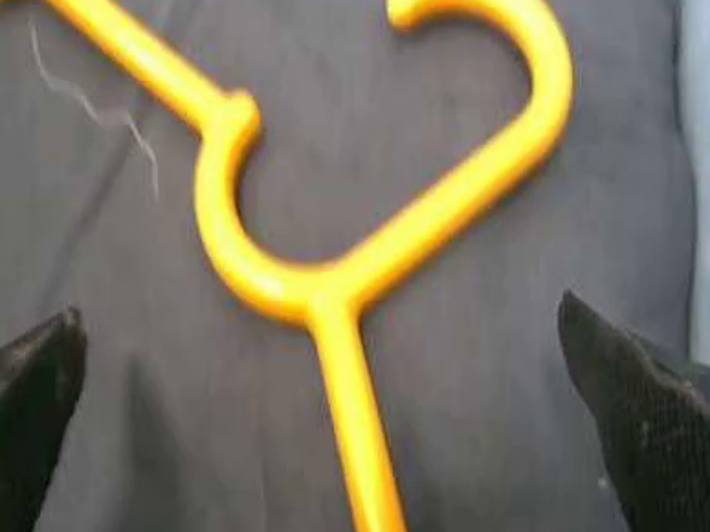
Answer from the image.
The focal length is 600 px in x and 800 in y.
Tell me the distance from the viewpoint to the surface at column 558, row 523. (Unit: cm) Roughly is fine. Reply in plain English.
The range from the camera to the surface at column 558, row 523 is 15 cm.
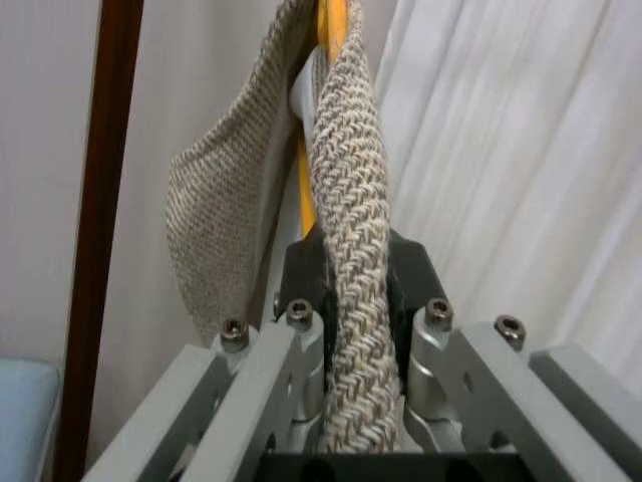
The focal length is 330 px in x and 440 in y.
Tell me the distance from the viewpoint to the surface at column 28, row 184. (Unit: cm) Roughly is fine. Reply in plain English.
The range from the camera to the surface at column 28, row 184 is 48 cm.
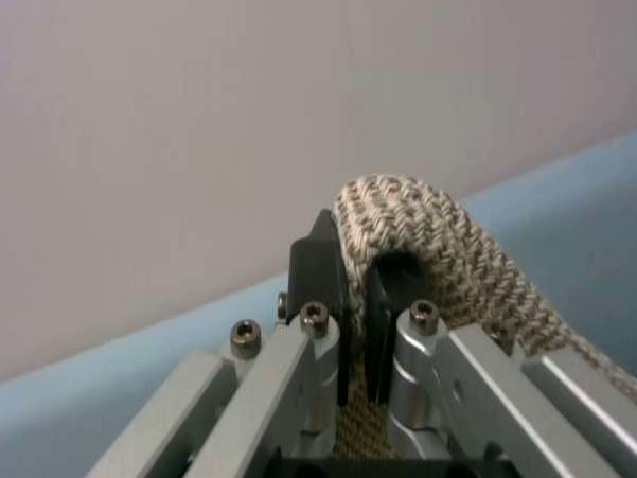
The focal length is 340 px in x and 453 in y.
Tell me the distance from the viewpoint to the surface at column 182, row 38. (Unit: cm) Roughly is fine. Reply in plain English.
The range from the camera to the surface at column 182, row 38 is 59 cm.
